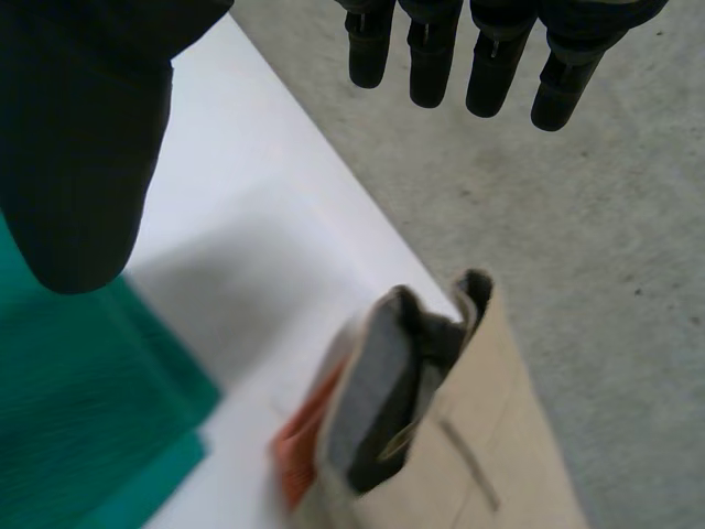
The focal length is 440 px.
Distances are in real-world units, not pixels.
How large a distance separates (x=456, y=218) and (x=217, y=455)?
453mm

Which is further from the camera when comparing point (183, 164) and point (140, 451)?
point (183, 164)

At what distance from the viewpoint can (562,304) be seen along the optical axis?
585mm

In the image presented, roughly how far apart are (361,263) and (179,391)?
0.276 metres

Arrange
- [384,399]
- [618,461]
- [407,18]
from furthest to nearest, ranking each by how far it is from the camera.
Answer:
1. [618,461]
2. [407,18]
3. [384,399]

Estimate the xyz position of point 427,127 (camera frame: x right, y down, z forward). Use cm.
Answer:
(10.3, -17.3, 56.2)

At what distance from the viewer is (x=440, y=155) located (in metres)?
0.569

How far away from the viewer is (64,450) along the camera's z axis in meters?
0.177

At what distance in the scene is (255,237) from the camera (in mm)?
352

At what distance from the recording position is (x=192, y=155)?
0.346 meters

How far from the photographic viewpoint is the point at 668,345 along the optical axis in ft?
1.834

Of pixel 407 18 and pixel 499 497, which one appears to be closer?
pixel 499 497

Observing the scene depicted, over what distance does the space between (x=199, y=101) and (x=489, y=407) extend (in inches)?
14.01

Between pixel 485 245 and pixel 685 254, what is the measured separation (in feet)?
0.761

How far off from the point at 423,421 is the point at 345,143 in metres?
0.486

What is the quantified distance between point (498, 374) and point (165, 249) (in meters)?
0.208

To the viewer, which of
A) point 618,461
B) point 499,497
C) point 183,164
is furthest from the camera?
point 618,461

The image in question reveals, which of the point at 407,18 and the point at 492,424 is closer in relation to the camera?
the point at 492,424

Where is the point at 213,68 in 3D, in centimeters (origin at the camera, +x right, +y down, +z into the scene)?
(-14.3, -20.3, 45.6)

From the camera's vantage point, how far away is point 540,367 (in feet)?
2.056

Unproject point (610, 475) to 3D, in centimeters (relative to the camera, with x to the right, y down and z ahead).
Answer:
(39.6, 32.4, 64.9)

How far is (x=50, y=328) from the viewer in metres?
0.197

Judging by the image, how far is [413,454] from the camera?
16.5 cm
